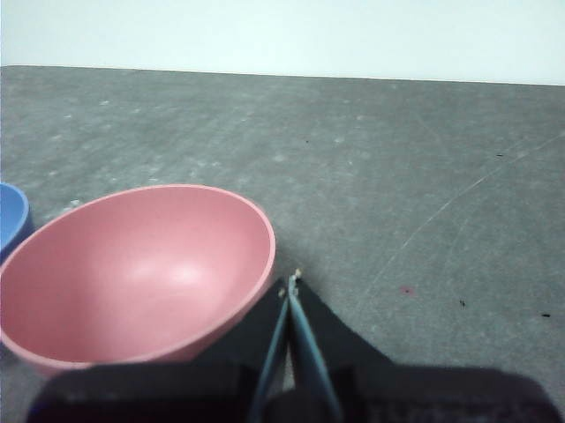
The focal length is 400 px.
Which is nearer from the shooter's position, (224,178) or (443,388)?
(443,388)

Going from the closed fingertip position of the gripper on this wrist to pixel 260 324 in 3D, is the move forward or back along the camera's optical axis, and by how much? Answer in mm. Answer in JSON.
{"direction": "back", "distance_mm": 38}

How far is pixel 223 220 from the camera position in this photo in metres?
0.28

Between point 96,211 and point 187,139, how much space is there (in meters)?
0.27

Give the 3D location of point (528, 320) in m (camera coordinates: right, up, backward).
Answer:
(0.158, -0.073, -0.264)

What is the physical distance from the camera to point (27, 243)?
0.770ft

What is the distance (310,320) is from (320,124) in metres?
0.48

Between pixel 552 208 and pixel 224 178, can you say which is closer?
pixel 552 208

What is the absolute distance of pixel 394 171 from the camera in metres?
0.43

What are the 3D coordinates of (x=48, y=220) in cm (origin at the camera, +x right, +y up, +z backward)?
(-22.9, -1.0, -38.0)

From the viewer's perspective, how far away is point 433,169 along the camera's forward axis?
1.427 ft

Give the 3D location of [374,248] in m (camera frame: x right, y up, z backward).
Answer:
(0.071, -0.031, -0.330)

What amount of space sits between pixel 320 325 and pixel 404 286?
0.701 ft

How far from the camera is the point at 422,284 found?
11.61 inches

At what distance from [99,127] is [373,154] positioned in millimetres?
388

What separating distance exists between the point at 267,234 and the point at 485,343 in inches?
6.04

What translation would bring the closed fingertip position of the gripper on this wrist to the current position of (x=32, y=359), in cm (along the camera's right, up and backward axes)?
(-10.7, -3.6, -3.2)

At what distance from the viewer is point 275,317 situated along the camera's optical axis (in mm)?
101

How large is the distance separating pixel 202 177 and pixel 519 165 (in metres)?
0.35

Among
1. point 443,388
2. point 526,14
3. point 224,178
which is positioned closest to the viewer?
point 443,388

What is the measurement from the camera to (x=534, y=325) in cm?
26.1

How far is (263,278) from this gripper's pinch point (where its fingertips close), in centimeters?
6.9

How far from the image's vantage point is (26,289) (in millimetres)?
226

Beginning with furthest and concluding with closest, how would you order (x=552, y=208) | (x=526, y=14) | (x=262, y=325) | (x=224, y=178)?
(x=526, y=14) → (x=224, y=178) → (x=552, y=208) → (x=262, y=325)

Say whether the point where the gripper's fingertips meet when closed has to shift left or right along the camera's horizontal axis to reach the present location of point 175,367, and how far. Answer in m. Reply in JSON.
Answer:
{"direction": "left", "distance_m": 0.016}

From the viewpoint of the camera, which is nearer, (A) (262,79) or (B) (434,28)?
(B) (434,28)

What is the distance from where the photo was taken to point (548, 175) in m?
0.41
